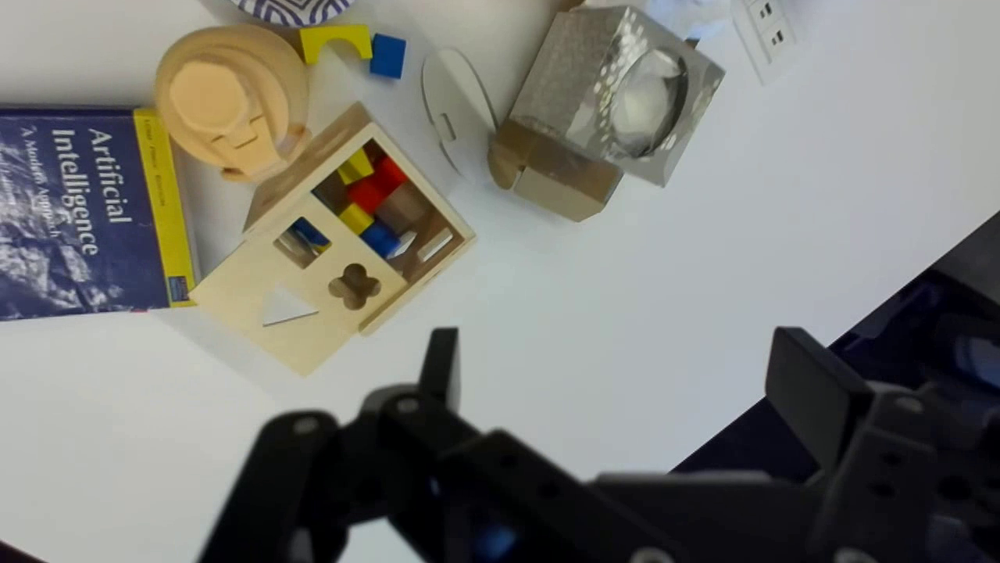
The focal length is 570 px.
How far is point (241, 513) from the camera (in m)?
0.086
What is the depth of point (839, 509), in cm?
7.8
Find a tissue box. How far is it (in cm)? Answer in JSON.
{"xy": [601, 94], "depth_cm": 45.8}
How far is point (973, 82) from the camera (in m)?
0.757
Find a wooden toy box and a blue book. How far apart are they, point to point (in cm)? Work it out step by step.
Wooden toy box: pixel (312, 167), depth ≈ 45.5 cm
Blue book: pixel (79, 211), depth ≈ 47.9 cm
Offset in the image plane ≈ 20.6 cm
Depth offset = 47.9 − 45.5 = 2.4 cm
Straight-line distance = √(offset in the image plane² + depth offset²) = √(20.6² + 2.4²) = 20.7 cm
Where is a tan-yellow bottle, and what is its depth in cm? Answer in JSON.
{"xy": [227, 102], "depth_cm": 31.8}
